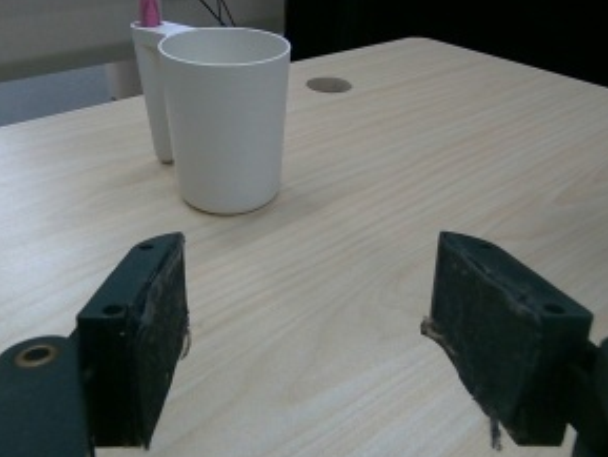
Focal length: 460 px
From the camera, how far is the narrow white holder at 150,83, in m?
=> 0.298 m.
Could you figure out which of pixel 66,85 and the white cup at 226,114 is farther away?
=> It would be pixel 66,85.
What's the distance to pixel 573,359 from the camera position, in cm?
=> It's roughly 7.2 cm from the lens.
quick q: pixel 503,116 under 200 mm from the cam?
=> No.
